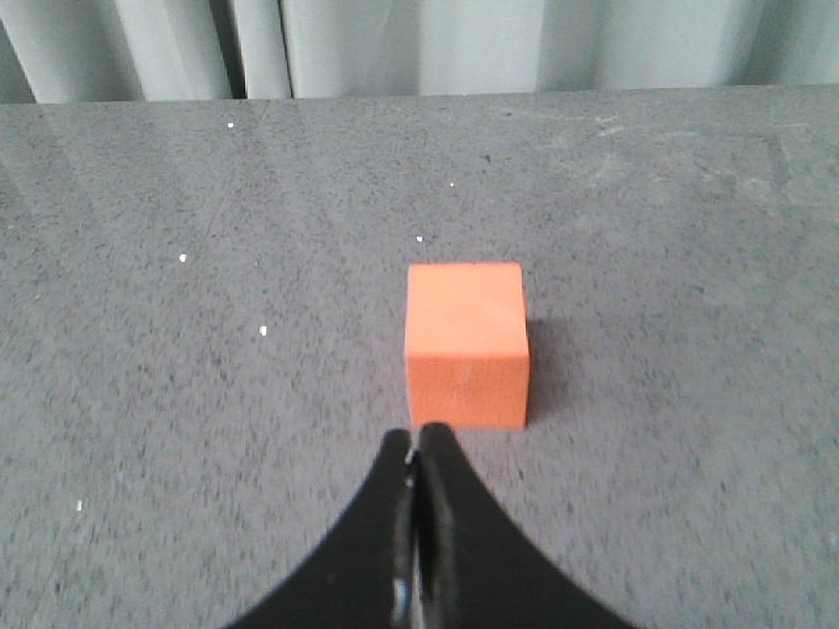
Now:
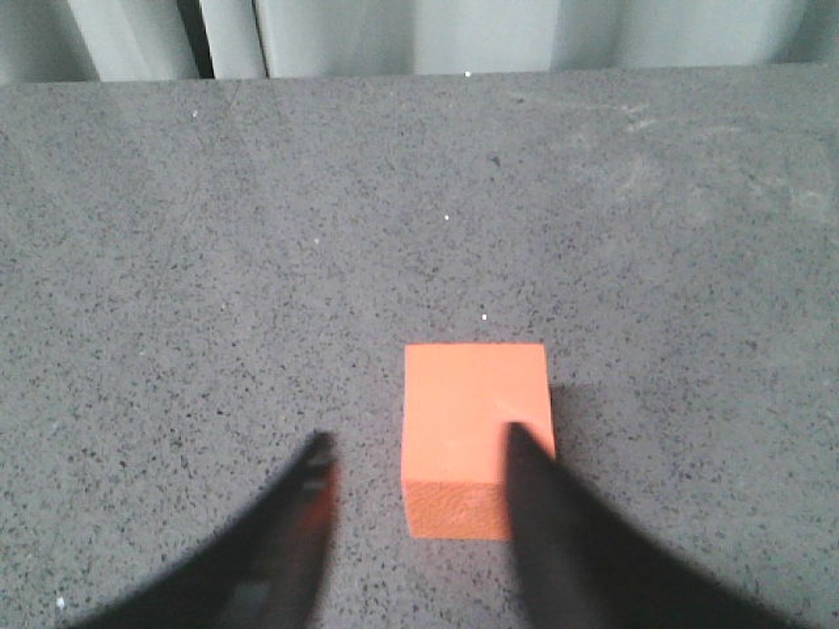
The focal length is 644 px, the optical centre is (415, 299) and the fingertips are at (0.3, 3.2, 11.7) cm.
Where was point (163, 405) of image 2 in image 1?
[205, 334]
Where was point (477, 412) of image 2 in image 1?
[466, 309]
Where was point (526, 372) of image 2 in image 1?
[506, 283]
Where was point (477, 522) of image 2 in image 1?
[466, 405]
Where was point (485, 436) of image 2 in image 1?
[472, 326]
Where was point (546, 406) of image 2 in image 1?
[520, 307]
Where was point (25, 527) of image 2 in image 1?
[89, 422]
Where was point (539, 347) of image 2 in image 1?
[516, 269]
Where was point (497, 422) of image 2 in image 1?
[482, 317]
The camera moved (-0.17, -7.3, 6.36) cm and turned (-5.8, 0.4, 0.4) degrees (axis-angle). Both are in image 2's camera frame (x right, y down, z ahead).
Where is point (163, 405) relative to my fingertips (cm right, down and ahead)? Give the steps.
Match in image 1: (205, 334)
Lens distortion: small
With the camera's turn undone = (205, 334) rotated by (5.8, -0.4, -0.4) degrees = (200, 270)
Disparity in y = 270 - 405 = -135 px
Pixels from centre = 270 - 299 = -29 px
Depth = (focal length * move down - pixels from centre * move ahead) / disparity = (644 * (-7.3) - (-29) * 6.36) / (-135) = (-4701.2 - (-184.44)) / (-135) = -4516.76 / (-135) = 33.5 cm
Right of the camera = (x - centre x) * depth / focal length = (163 - 415) * 33.5 / 644 = -13.1 cm
Down from the camera = (y - centre y) * depth / focal length = (405 - 299) * 33.5 / 644 = 5.5 cm
Offset = (right, down, depth) - fingertips = (-13.1, 5.5, 33.5) - (0.3, 3.2, 11.7) = (-13.4, 2.3, 21.8) cm
Would closing now pinch that exact spot? no
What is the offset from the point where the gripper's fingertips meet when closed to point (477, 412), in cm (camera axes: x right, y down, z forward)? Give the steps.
Match in image 1: (466, 309)
Lens distortion: small
With the camera's turn undone = (466, 309) rotated by (5.8, -0.4, -0.4) degrees = (461, 243)
Disparity in y = 243 - 412 = -169 px
Pixels from centre = 243 - 299 = -56 px
Depth = (focal length * move down - pixels from centre * move ahead) / disparity = (644 * (-7.3) - (-56) * 6.36) / (-169) = (-4701.2 - (-356.16)) / (-169) = -4345.04 / (-169) = 25.7 cm
Right of the camera = (x - centre x) * depth / focal length = (477 - 415) * 25.7 / 644 = 2.5 cm
Down from the camera = (y - centre y) * depth / focal length = (412 - 299) * 25.7 / 644 = 4.5 cm
Offset = (right, down, depth) - fingertips = (2.5, 4.5, 25.7) - (0.3, 3.2, 11.7) = (2.2, 1.3, 14.0) cm
Would closing now pinch that exact spot? no
